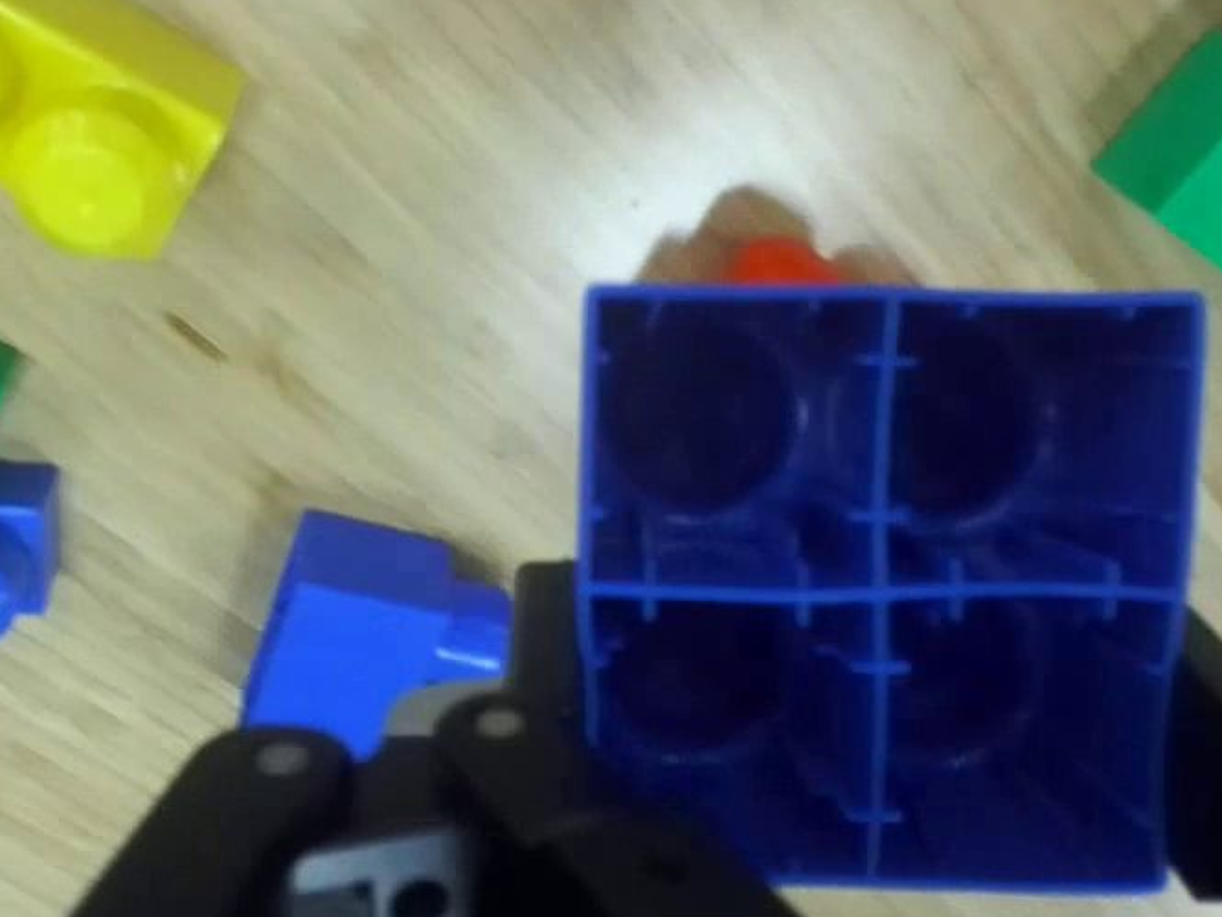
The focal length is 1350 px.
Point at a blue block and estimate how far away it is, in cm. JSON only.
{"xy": [917, 747], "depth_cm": 15.8}
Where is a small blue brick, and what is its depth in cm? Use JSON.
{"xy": [377, 631], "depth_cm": 32.3}
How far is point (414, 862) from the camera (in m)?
0.114
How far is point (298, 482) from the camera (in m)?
0.334
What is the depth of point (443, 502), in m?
0.342
